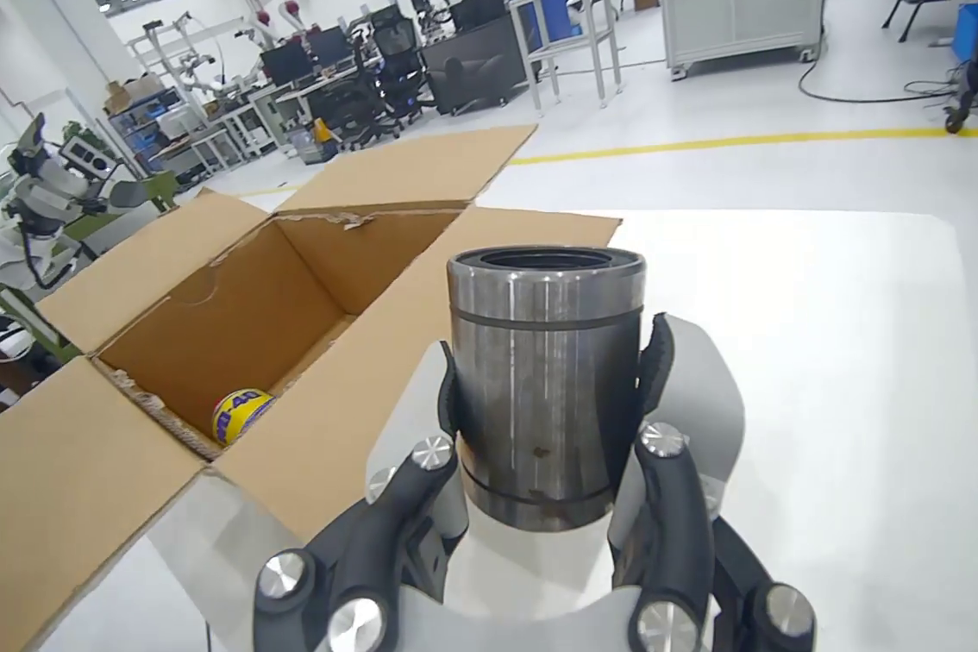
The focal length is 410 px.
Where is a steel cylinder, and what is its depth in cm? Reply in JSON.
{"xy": [545, 373], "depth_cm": 9.6}
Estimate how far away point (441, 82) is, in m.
4.05
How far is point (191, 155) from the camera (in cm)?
515.1
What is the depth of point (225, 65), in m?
5.04
